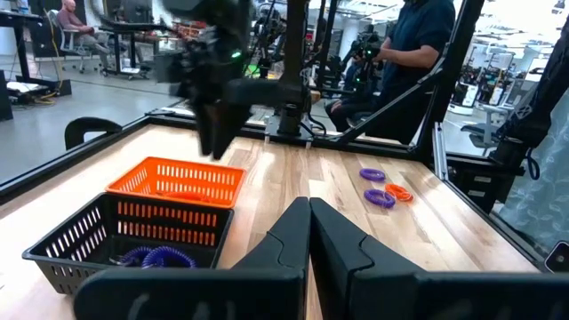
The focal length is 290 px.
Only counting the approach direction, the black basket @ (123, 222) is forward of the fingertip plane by 201 mm.
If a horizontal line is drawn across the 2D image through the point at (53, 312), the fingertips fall above it.
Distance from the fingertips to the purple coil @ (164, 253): 254 mm.
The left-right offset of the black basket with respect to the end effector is 208 mm to the left.
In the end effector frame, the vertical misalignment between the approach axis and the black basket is 129 mm down.
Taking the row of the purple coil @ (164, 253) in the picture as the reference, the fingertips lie above it.
